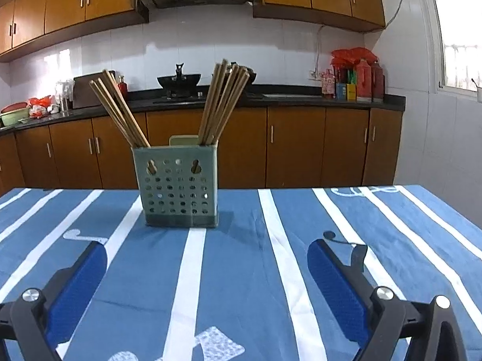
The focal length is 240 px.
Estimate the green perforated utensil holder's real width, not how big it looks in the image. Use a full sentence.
From the image, the width of the green perforated utensil holder is estimated at 12.6 centimeters.
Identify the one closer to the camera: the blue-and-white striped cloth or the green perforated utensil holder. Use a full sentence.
Weighing the blue-and-white striped cloth against the green perforated utensil holder for camera distance, the nearer is the blue-and-white striped cloth.
